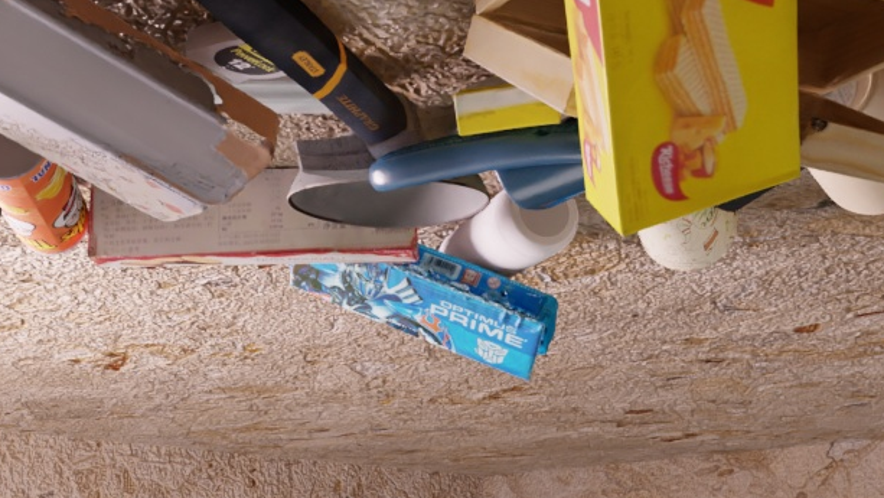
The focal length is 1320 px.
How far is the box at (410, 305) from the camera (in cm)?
116.9
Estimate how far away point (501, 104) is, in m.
0.796
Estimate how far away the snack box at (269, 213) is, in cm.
109.5
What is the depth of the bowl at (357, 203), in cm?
99.4
